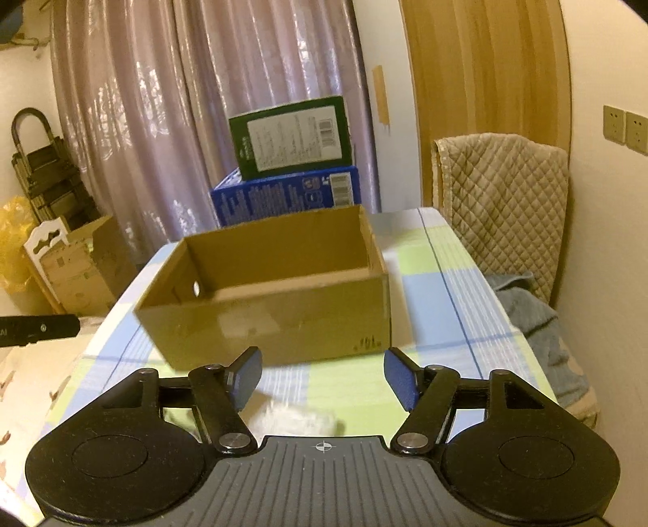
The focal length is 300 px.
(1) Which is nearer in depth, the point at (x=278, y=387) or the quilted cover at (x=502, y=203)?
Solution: The point at (x=278, y=387)
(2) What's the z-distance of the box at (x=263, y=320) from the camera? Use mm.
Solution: 357 mm
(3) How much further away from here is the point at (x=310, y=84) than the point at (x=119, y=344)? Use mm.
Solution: 724 mm
